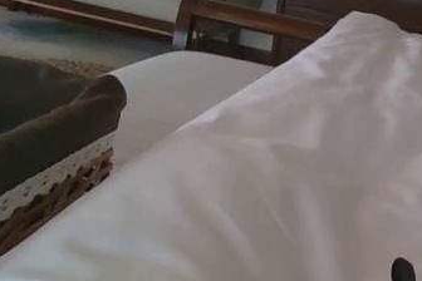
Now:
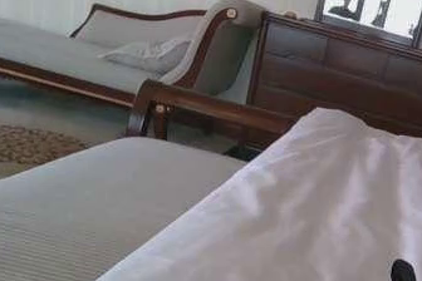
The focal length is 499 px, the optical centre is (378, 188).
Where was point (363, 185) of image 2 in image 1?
[408, 67]
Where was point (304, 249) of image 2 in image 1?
[367, 102]
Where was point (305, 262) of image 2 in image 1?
[370, 109]
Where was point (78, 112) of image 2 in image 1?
[114, 44]
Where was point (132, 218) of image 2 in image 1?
[195, 113]
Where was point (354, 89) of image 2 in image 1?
[382, 5]
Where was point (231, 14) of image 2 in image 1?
out of view
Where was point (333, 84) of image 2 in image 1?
[360, 1]
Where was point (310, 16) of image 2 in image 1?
out of view
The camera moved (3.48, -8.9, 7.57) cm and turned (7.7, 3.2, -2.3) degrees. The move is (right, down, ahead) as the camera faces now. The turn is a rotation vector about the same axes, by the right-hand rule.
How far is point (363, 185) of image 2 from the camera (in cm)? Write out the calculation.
Same point in image 1: (408, 67)
Lens distortion: small
Without the rotation = (408, 67) rotated by (-7.7, -3.2, 2.3) degrees = (383, 137)
Disparity in y = 137 - 185 = -48 px
Pixels from centre = 137 - 188 = -51 px
Depth = (focal length * move down - pixels from centre * move ahead) / disparity = (499 * (-8.9) - (-51) * 7.57) / (-48) = (-4441.1 - (-386.07)) / (-48) = -4055.03 / (-48) = 84.5 cm
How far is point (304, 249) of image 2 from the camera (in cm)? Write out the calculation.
Same point in image 1: (367, 102)
Lens distortion: small
Without the rotation = (367, 102) rotated by (-7.7, -3.2, 2.3) degrees = (341, 169)
Disparity in y = 169 - 249 = -80 px
Pixels from centre = 169 - 188 = -19 px
Depth = (focal length * move down - pixels from centre * move ahead) / disparity = (499 * (-8.9) - (-19) * 7.57) / (-80) = (-4441.1 - (-143.83)) / (-80) = -4297.27 / (-80) = 53.7 cm
